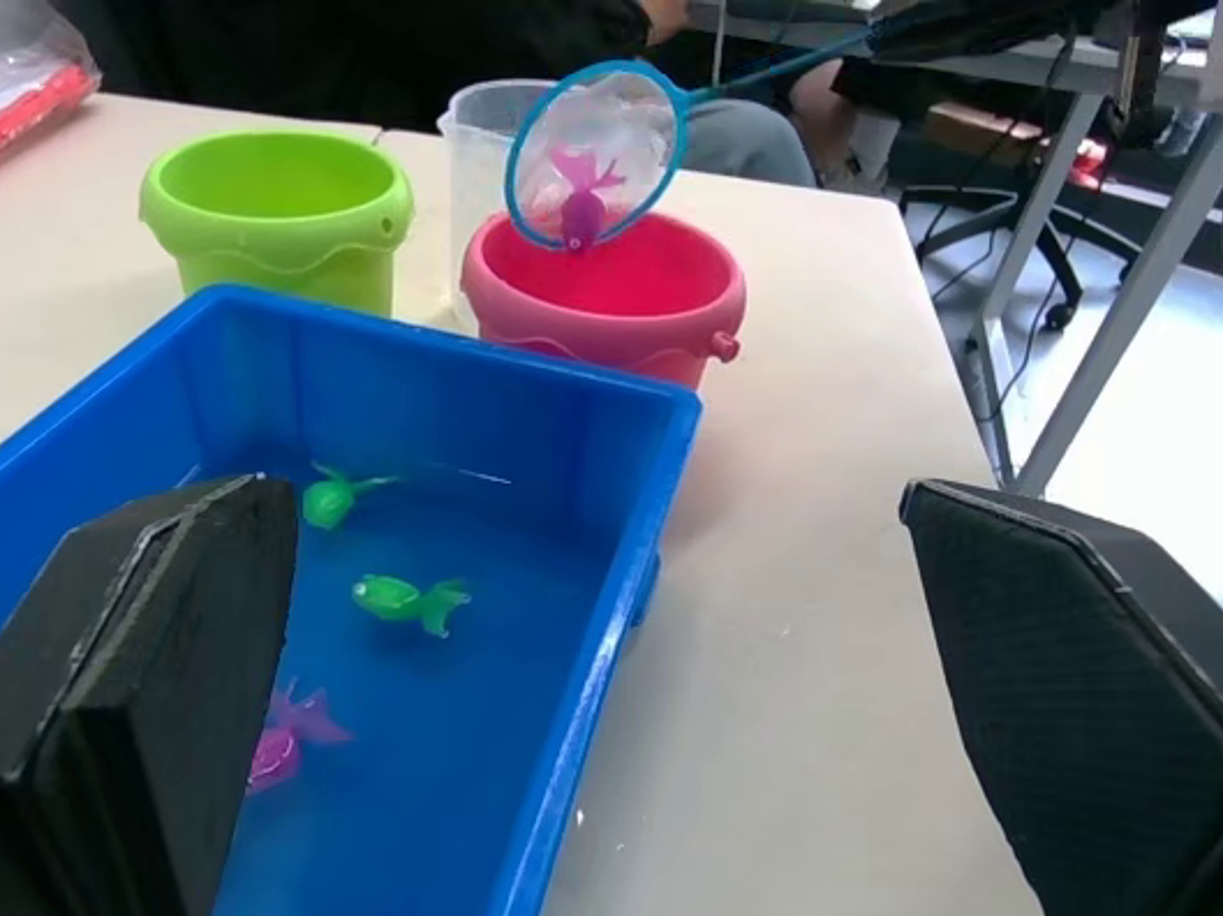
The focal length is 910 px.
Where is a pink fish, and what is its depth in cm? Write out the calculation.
Position in the image: (583, 188)
Edge pixels: (585, 151), (598, 234)
Apparent size = √((598 - 585)² + (234 - 151)²) = 84 px
Physical size ≈ 3.1 cm
Distance from the camera = focal length × physical size / apparent size = 910 × 3.1 / 84 = 33.6 cm
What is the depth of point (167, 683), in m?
0.063
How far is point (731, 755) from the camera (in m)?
0.279
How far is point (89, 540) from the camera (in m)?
0.070
